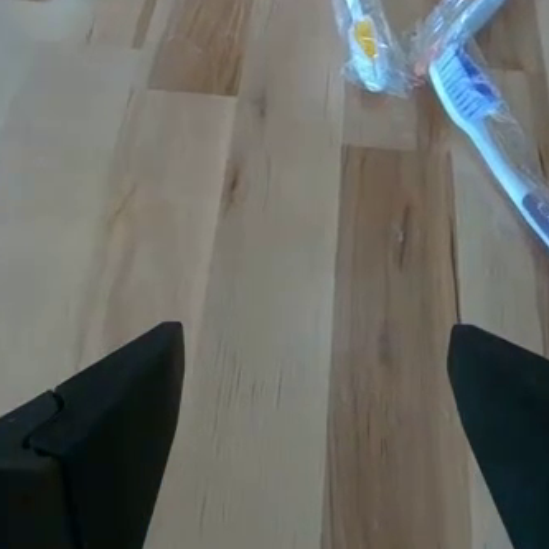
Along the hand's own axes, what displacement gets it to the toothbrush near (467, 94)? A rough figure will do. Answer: 6 cm right, then 5 cm up, then 11 cm forward
